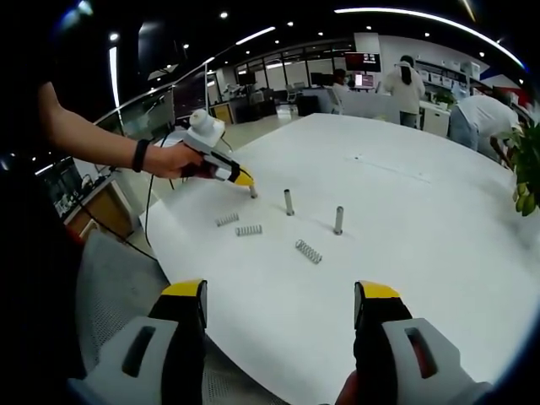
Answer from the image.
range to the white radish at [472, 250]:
Not in this picture
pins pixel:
[288, 202]
